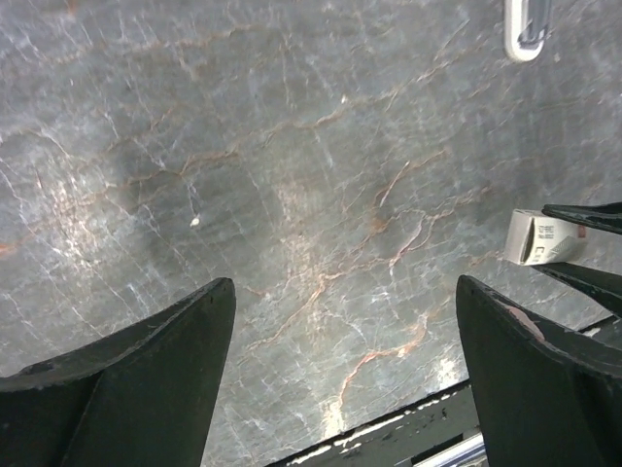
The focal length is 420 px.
The lateral move that lines the hand up with the small white cardboard box at <546, 240> is 11.8 centimeters to the right.
The remaining forward travel before the fingers are even with the small white cardboard box at <546, 240> is 7.1 centimeters.
